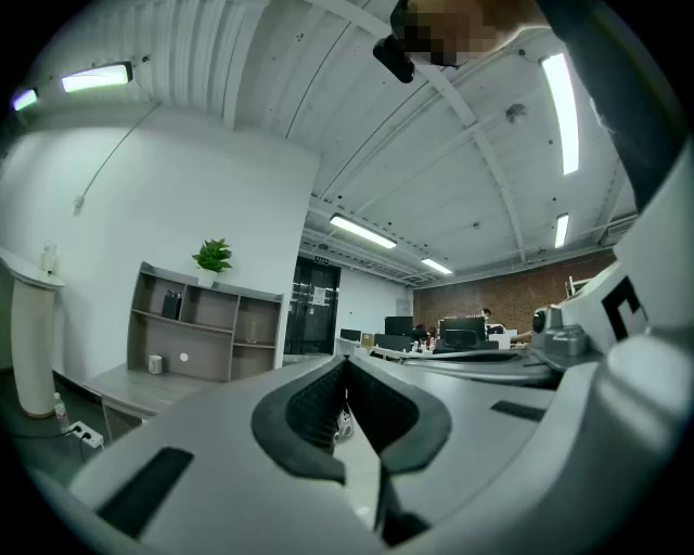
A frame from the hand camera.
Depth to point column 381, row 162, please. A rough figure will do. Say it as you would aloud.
one hundred sixty centimetres
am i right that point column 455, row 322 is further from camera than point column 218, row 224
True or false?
true
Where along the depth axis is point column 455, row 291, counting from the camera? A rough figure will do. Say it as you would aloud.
four hundred fifty-one centimetres
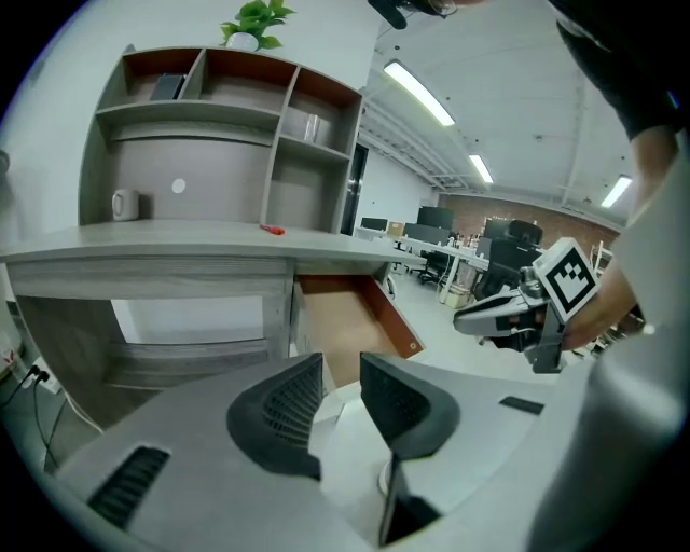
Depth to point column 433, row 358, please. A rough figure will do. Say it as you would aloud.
one hundred eight centimetres
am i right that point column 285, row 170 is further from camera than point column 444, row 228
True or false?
false
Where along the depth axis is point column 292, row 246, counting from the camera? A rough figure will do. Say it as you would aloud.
nineteen centimetres
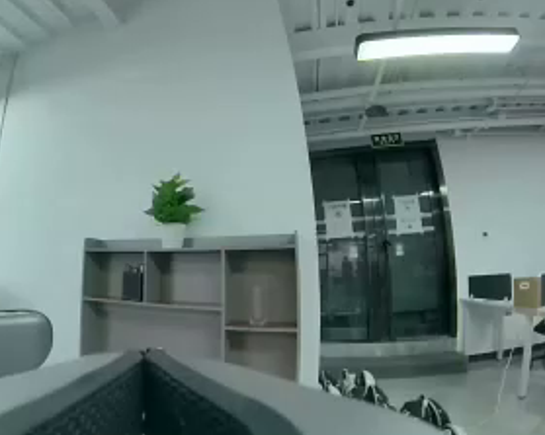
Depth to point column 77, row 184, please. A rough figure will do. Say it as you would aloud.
one hundred twenty-seven centimetres
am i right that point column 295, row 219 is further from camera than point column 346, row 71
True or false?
false
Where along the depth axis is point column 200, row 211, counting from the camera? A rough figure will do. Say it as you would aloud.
one hundred fifteen centimetres
